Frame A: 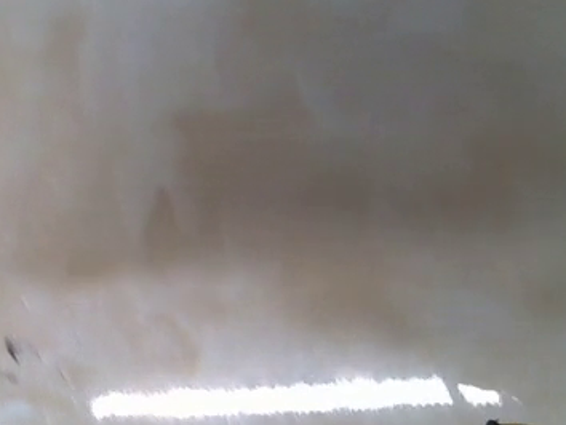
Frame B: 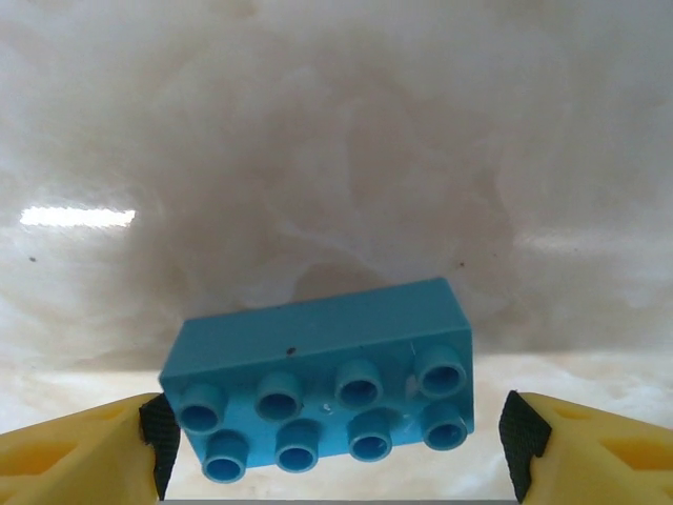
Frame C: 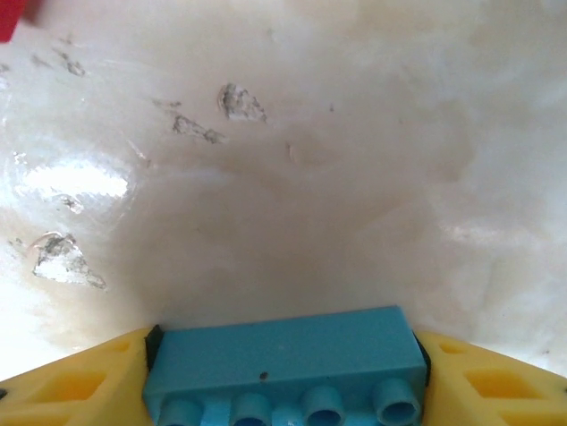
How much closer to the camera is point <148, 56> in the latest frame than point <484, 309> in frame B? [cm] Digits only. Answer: 3.5
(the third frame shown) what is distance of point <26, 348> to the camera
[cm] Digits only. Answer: 9.5
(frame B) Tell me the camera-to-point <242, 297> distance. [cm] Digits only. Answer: 9.6
